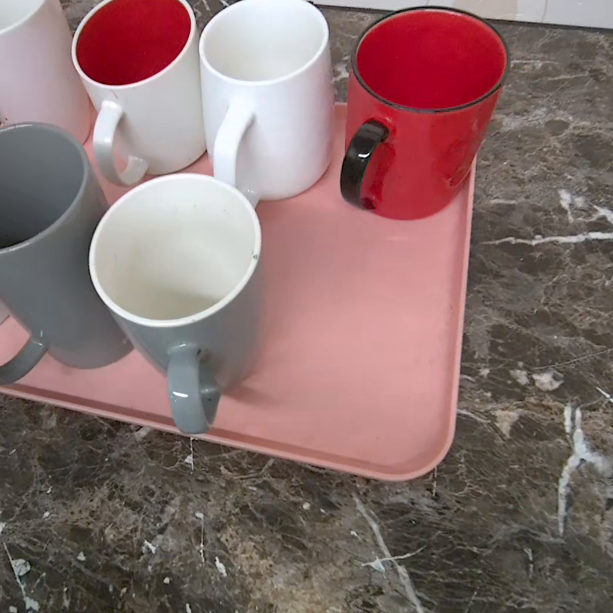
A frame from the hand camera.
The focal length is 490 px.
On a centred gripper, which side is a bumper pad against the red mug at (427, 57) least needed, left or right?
left
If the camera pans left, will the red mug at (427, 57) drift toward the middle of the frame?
no
